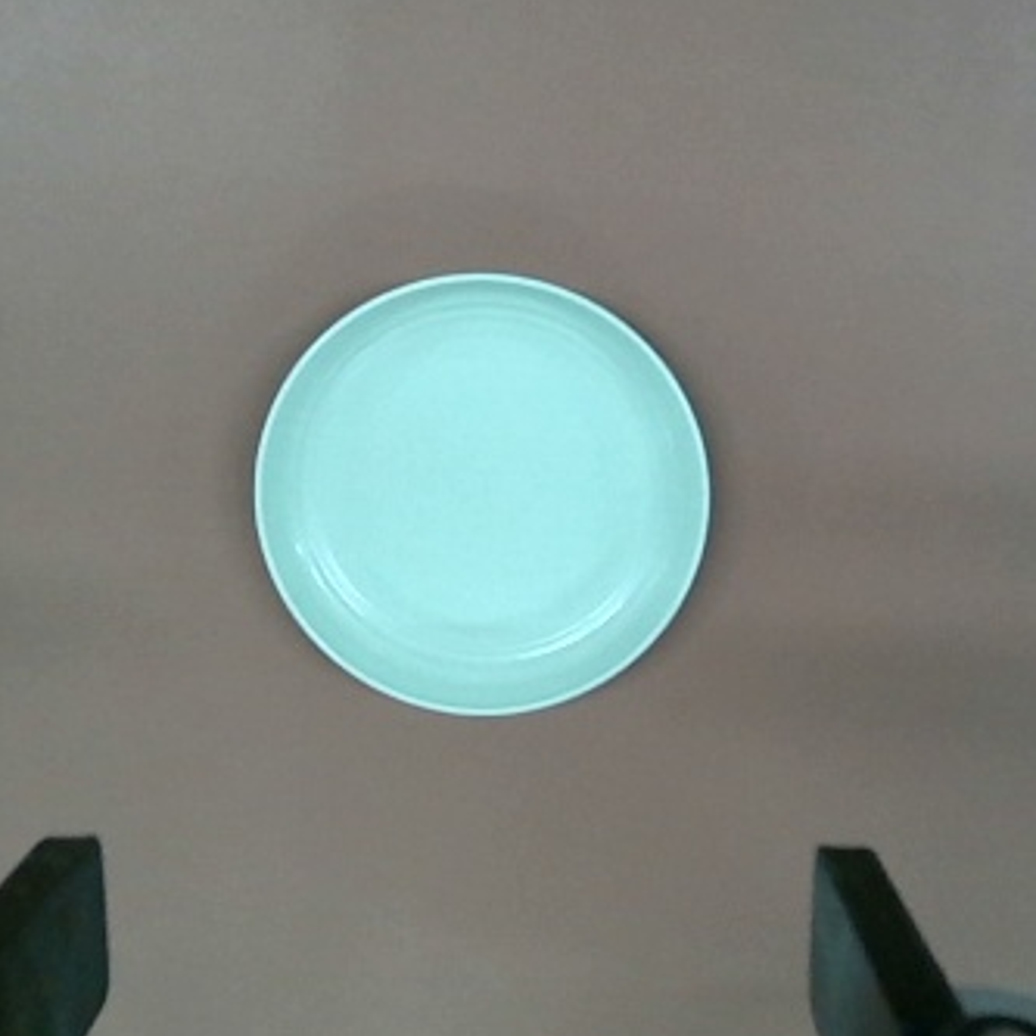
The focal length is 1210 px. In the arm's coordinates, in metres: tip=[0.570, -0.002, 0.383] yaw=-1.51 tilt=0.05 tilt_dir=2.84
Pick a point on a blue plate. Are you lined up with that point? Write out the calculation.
Blue plate: at (483, 458)
Spot straight below the gripper: (531, 429)
Gap right in the picture ≈ -0.022 m
Gap up in the picture ≈ -0.013 m
Picture right, in the arm's axes = (cos(yaw), sin(yaw)) = (cos(-1.51), sin(-1.51)) = (0.061, -0.998)
Picture up, in the arm's axes = (-sin(yaw), cos(yaw)) = (0.998, 0.061)
Move = gap right × picture right + gap up × picture up = -0.022 × (0.061, -0.998) + (-0.013) × (0.998, 0.061) = (-0.014, 0.021) m
Goal = tip + move = (0.570, -0.002) + (-0.014, 0.021) = (0.556, 0.019) m
Length of the move = √((-0.014)² + 0.021²) = 0.025 m
Lined up (within 0.02 m)? 0.025 ≥ 0.02, so no
